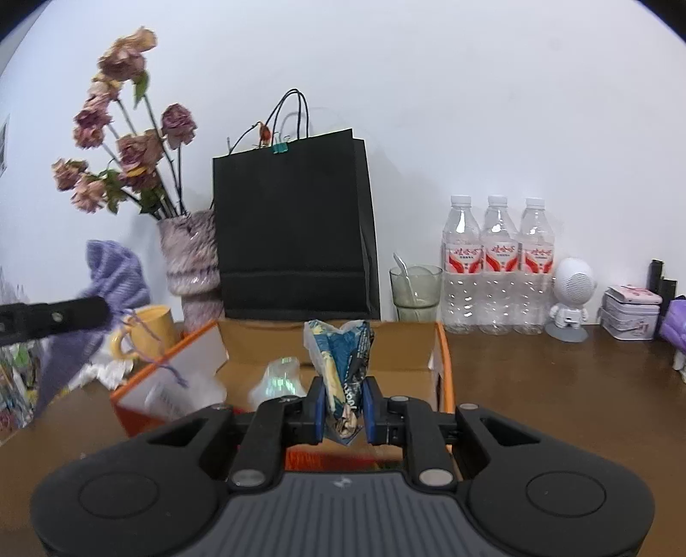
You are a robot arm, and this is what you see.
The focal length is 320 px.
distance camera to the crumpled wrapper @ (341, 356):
132 millimeters
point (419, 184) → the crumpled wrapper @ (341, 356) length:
446 millimeters
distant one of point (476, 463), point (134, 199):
Point (134, 199)
